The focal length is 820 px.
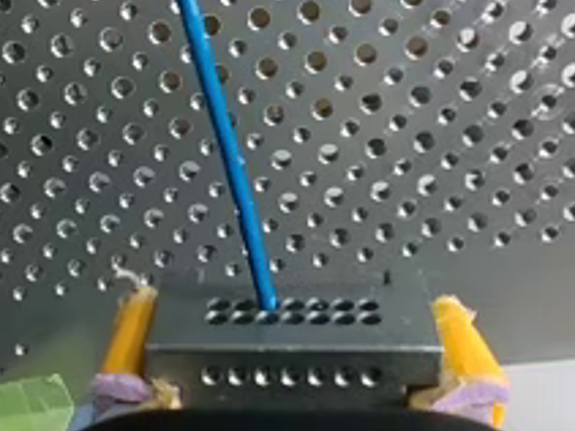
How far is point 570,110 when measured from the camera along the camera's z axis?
0.33m

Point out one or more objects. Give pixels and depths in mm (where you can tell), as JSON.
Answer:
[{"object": "blue cable", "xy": [205, 80]}, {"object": "dark grey connector", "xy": [290, 342], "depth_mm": 116}]

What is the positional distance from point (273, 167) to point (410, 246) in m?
0.07

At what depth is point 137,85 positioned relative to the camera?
33.5cm

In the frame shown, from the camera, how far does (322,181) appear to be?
0.35 m

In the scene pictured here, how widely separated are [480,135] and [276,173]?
87 millimetres

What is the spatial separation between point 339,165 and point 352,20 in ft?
0.20

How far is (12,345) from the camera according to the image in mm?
394

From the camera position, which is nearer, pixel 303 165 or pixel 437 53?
pixel 437 53

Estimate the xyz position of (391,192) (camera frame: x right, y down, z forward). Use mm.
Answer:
(45, -10, 352)

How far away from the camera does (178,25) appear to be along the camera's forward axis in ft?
1.06

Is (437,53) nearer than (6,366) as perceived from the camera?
Yes

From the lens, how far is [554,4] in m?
0.32

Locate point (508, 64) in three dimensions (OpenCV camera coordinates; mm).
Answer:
(88, -60, 326)

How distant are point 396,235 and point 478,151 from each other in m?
0.05

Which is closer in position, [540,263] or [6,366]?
[540,263]

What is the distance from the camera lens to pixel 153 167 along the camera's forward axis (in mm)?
351

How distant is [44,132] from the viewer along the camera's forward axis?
1.134ft
